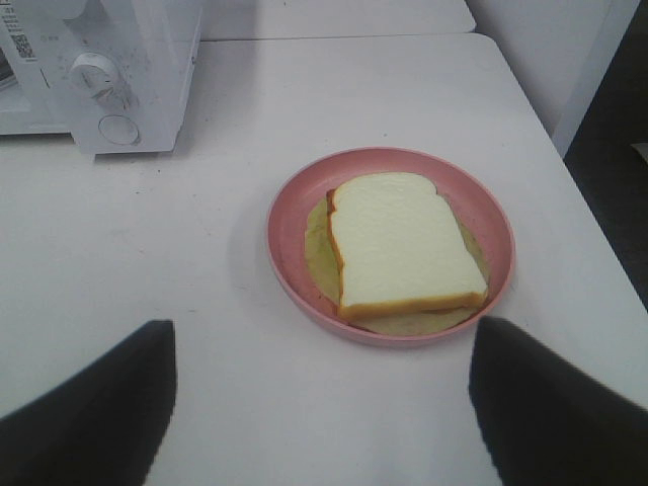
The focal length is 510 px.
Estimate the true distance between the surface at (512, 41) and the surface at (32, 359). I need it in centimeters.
Approximately 64.2 centimeters.
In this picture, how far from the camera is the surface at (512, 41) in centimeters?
Approximately 66.6 centimeters.
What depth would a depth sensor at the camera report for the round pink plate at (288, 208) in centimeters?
Approximately 45.6 centimeters.
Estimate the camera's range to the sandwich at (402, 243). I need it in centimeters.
Approximately 38.9 centimeters.
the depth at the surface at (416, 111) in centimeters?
Approximately 58.2 centimeters.
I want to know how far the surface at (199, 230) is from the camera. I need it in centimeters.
Approximately 46.0 centimeters.
